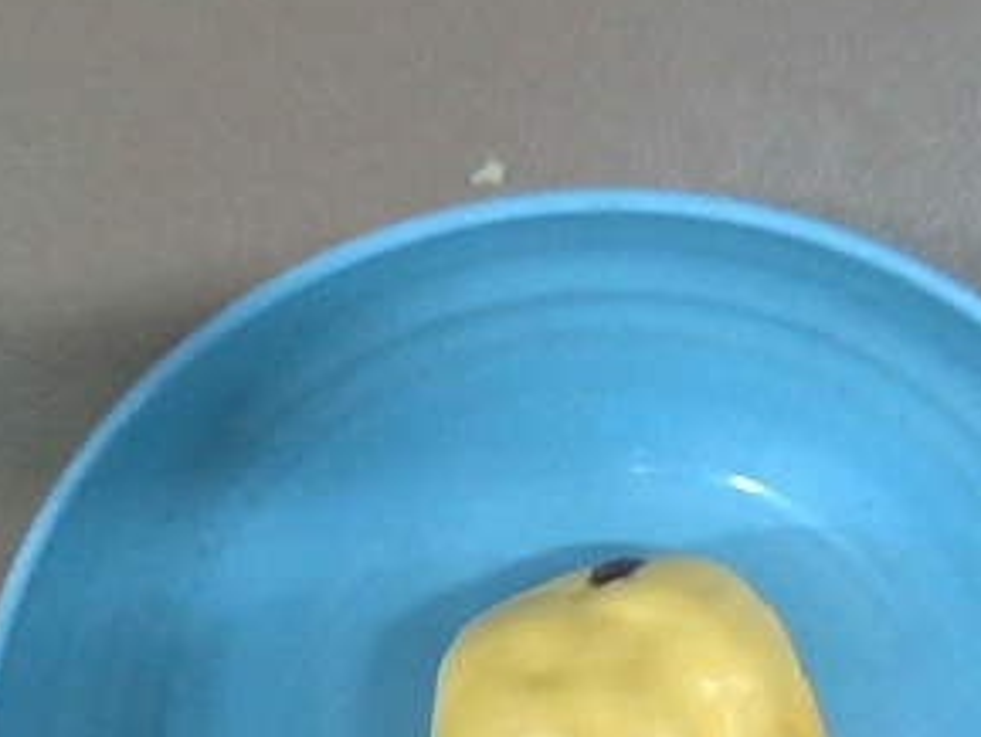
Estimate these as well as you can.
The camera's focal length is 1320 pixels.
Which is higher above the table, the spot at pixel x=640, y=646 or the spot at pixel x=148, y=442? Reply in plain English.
The spot at pixel x=640, y=646 is higher.
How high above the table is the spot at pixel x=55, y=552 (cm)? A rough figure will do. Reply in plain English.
It's 2cm up.
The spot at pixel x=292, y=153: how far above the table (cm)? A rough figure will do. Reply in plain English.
It's 0cm up.
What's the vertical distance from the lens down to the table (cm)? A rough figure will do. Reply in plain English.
The camera is at 21cm.
